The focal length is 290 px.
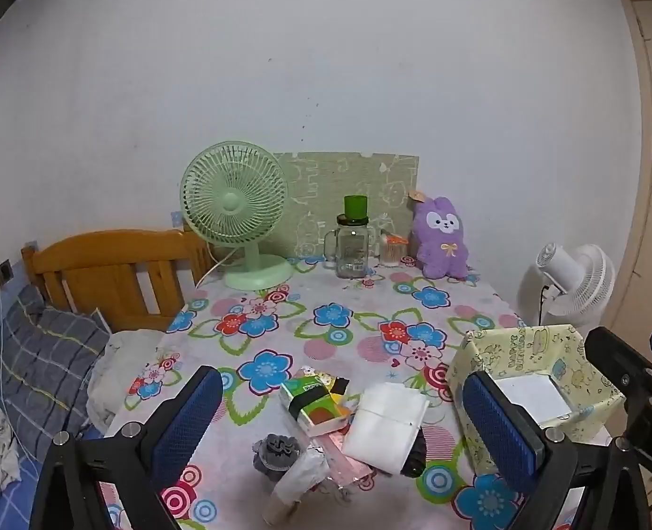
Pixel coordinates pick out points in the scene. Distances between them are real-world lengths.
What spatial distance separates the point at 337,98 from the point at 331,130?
8.7 cm

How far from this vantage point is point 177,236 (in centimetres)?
72.2

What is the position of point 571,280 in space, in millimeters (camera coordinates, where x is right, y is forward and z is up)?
(719, 629, -31)

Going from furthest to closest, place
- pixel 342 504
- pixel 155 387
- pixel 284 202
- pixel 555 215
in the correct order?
pixel 555 215 > pixel 284 202 > pixel 155 387 > pixel 342 504

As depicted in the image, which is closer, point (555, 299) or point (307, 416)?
point (307, 416)

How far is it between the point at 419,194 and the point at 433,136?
0.543 ft

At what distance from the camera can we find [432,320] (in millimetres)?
505

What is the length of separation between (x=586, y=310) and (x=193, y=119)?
1.187 metres

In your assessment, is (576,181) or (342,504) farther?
(576,181)

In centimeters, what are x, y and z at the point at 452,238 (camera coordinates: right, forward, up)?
(30.5, 65.7, 6.8)

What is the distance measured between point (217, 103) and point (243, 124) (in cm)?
9.7

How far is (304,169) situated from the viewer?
0.709m

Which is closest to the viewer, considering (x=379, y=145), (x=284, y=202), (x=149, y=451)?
(x=149, y=451)

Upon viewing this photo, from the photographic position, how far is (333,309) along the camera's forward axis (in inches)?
21.64

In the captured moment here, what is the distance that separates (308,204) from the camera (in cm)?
74.5

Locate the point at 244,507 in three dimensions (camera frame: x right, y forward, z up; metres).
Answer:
(-0.087, 0.206, -0.239)

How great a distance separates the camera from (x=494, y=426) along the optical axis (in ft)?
0.232

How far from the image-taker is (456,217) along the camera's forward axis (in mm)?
688

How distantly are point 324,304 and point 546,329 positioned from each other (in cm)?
40.1

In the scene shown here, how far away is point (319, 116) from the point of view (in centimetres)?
65.4

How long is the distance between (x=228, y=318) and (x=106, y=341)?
56.7cm

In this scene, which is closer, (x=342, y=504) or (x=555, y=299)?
(x=342, y=504)

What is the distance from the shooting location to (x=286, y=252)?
0.795m
